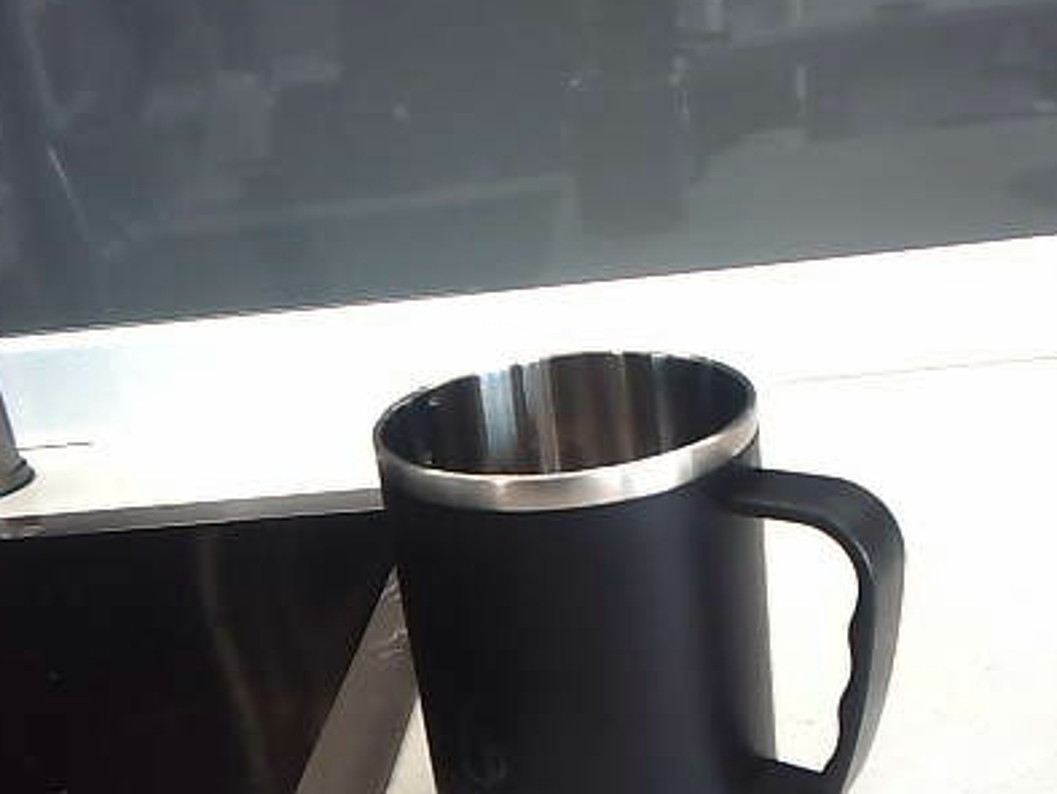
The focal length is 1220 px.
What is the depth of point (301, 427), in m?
0.62
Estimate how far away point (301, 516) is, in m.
0.50
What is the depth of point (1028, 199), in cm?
59.0
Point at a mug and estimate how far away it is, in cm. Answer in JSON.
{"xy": [570, 497], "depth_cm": 23.0}
